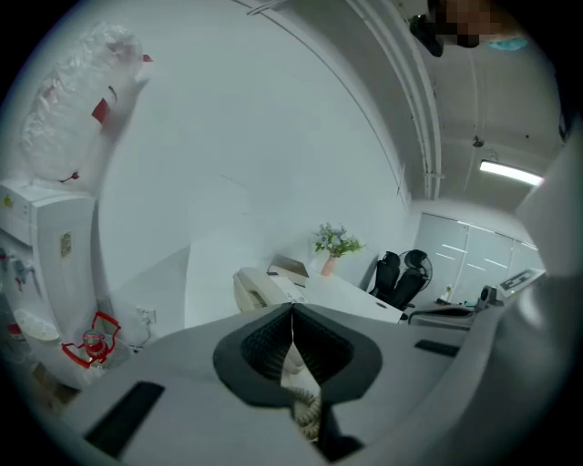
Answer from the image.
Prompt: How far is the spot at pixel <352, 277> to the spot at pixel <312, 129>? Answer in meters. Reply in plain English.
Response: approx 1.412 m

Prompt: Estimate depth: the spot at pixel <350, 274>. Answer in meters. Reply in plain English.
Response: I'd say 1.356 m.

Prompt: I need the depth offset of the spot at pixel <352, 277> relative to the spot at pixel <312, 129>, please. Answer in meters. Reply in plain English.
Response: 0.717 m more distance.

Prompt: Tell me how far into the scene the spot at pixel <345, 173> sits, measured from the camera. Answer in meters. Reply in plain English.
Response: It's 0.937 m away.

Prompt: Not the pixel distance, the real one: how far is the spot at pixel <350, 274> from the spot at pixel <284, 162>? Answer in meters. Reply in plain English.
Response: Roughly 1.249 m.

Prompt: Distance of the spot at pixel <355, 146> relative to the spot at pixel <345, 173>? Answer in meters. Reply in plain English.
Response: 0.284 m or so.

